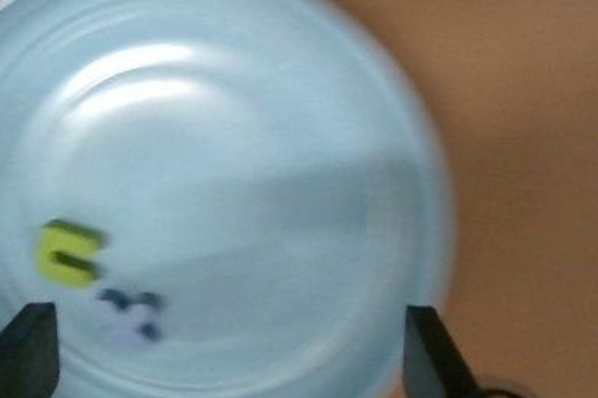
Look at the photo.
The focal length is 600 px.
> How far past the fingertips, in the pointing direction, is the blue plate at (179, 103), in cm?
6.8 centimetres
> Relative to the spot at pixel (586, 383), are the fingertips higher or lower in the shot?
higher
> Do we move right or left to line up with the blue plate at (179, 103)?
left
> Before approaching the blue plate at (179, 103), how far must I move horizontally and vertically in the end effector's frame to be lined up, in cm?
left 2.4 centimetres / up 6.0 centimetres
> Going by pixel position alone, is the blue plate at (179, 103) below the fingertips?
no
